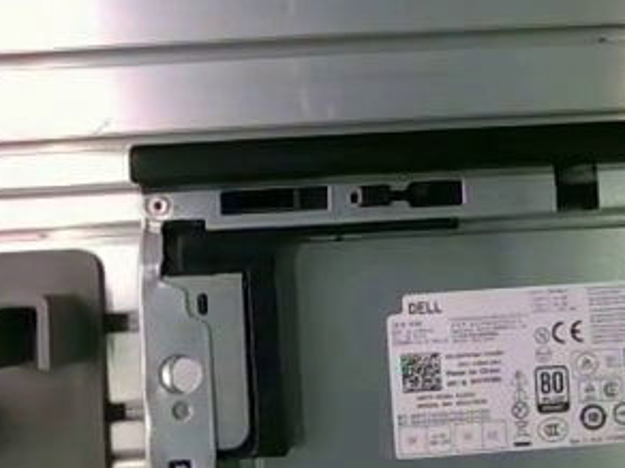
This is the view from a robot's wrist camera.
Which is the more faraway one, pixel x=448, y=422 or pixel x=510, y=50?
My answer is pixel x=510, y=50.
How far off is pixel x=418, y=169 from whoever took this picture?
Its depth is about 212 millimeters.
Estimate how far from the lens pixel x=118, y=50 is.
Looks like 387 millimeters.
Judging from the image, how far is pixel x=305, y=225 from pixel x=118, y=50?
approx 211 millimeters
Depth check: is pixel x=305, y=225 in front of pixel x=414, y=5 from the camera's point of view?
yes
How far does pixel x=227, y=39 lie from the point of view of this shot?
That's 386 millimeters.
